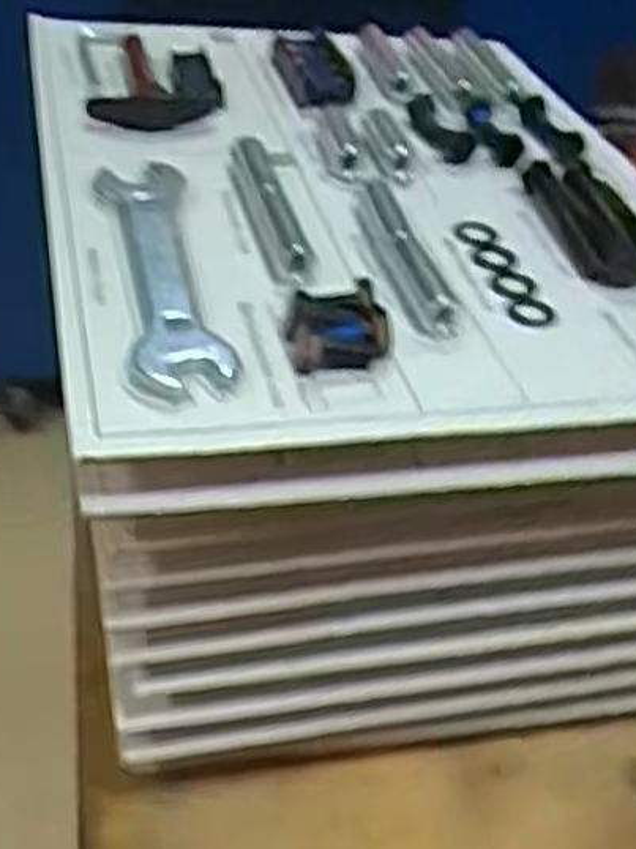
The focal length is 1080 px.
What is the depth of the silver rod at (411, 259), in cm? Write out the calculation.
Opposite edges: (363, 183), (451, 336)
Real size across the line of sight ≈ 7.0 cm
Size in pixels = √((451 - 363)² + (336 - 183)²) = 177 px
Depth = focal length × real size / size in pixels = 1080 × 7.0 / 177 = 42.7 cm
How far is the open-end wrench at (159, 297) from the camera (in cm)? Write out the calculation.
Opposite edges: (140, 175), (187, 396)
Real size across the line of sight ≈ 8.3 cm
Size in pixels = √((187 - 140)² + (396 - 175)²) = 226 px
Depth = focal length × real size / size in pixels = 1080 × 8.3 / 226 = 39.7 cm
